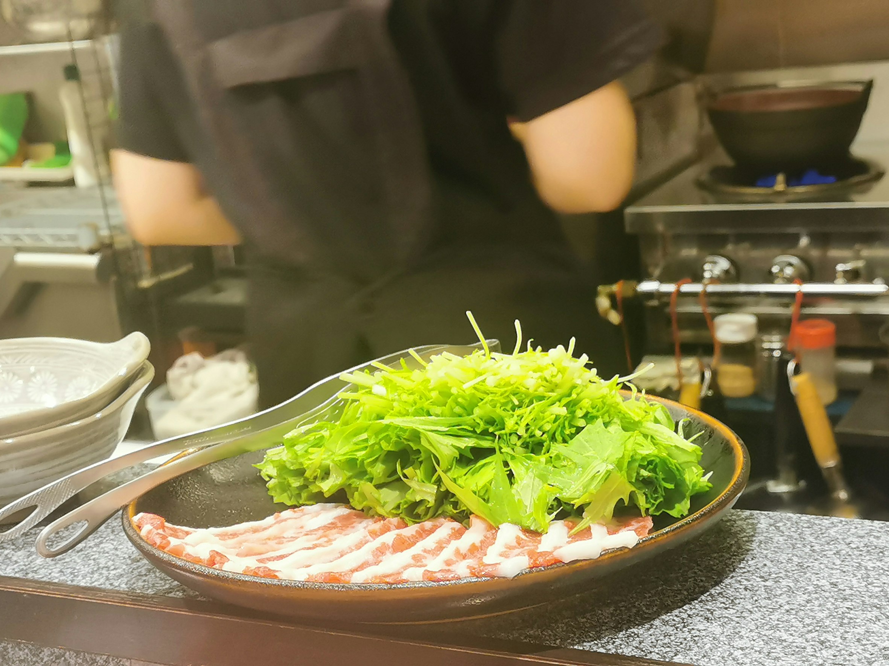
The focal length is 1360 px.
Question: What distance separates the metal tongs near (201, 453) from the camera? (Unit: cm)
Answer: 63.6 cm

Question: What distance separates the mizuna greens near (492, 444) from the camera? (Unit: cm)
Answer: 58.2 cm

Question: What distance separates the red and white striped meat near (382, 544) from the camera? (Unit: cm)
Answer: 56.7 cm

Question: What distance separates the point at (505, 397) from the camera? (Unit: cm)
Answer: 59.7 cm

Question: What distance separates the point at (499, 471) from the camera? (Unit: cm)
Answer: 56.9 cm

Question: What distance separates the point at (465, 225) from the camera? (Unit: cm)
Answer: 106.7 cm

